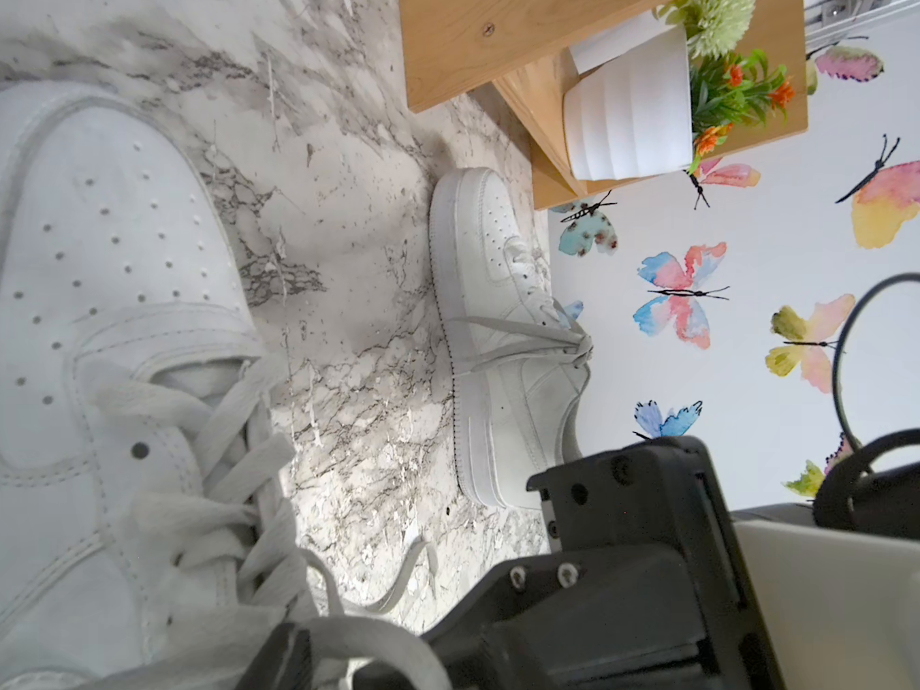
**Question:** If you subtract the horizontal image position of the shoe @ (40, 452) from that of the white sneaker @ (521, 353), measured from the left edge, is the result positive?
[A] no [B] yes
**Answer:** B

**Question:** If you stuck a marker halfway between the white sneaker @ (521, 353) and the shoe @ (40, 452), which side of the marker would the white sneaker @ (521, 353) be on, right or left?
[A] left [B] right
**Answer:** B

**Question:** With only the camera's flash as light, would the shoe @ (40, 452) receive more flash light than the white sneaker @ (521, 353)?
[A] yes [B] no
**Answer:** A

